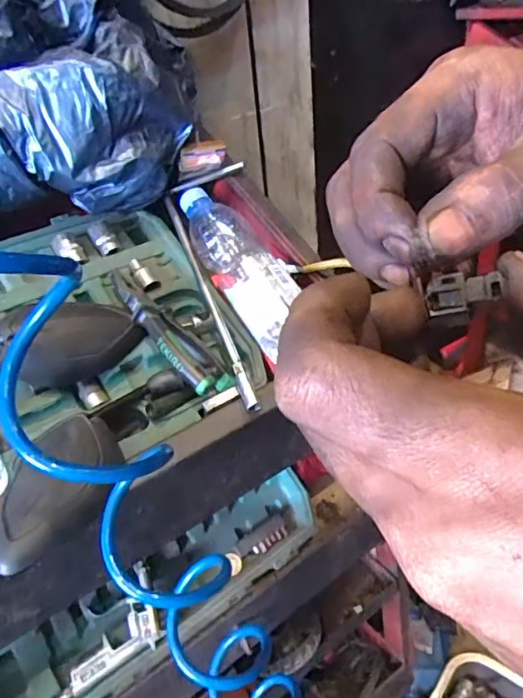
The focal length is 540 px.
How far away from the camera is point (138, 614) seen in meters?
0.512

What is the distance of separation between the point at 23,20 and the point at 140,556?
53.5 centimetres

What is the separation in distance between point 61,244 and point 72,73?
16.5 centimetres

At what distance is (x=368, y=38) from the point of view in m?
1.066

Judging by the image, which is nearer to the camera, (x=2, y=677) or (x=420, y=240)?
(x=420, y=240)

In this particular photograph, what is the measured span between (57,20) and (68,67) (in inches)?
3.28

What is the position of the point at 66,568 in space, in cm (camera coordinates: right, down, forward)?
(-15.0, 16.8, 41.2)

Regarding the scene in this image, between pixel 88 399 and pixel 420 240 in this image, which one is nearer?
pixel 420 240

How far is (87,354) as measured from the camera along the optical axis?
1.551 feet

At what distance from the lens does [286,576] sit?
57.0 centimetres

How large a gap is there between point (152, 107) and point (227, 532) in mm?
455

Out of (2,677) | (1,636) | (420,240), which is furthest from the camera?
(2,677)

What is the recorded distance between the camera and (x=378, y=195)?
6.27 inches

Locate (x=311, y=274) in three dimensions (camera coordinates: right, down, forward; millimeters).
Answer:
(54, -80, 575)

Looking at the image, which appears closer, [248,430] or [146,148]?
[248,430]

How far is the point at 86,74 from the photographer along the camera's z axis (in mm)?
491

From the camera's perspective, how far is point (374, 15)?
1035 mm

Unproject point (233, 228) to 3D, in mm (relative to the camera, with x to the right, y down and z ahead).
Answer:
(-29, -127, 567)

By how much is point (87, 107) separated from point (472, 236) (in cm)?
45.1

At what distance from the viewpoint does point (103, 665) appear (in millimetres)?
491

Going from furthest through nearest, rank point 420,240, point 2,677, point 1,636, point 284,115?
point 284,115 > point 2,677 > point 1,636 > point 420,240

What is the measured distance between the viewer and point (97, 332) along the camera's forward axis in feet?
1.601

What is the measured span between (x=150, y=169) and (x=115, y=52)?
0.356 ft
